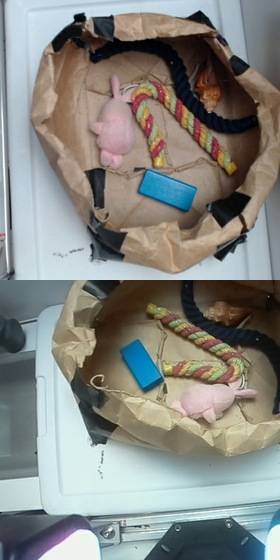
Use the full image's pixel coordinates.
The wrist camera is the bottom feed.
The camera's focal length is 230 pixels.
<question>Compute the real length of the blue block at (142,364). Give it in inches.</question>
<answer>2.6 in.</answer>
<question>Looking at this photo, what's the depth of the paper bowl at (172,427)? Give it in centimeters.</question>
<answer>19.2 cm.</answer>
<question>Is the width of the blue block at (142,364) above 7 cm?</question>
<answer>No.</answer>
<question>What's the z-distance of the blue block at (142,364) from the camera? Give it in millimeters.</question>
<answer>288 mm.</answer>
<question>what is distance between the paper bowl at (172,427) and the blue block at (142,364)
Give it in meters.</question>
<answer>0.136 m.</answer>
